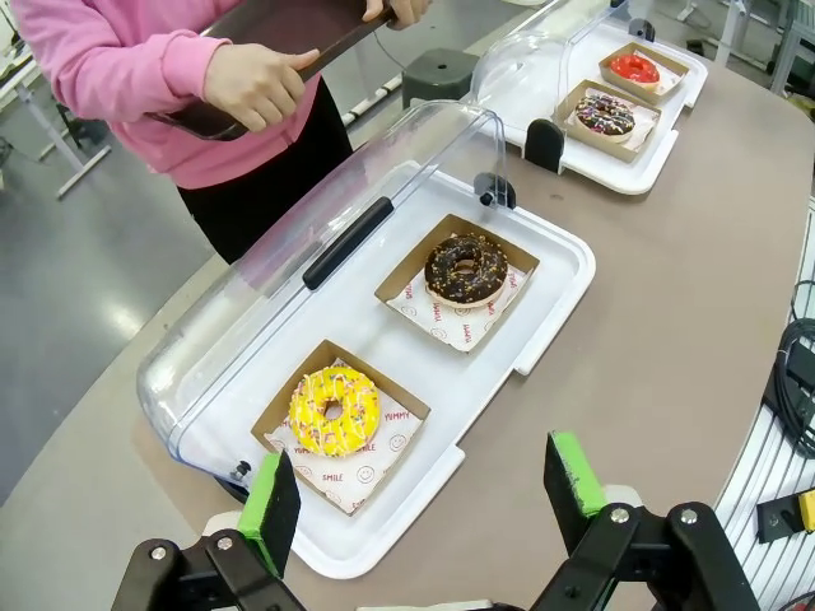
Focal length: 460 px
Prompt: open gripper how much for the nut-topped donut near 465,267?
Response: It's about 93 mm across.

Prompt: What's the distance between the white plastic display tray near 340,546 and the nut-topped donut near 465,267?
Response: 334 mm or so.

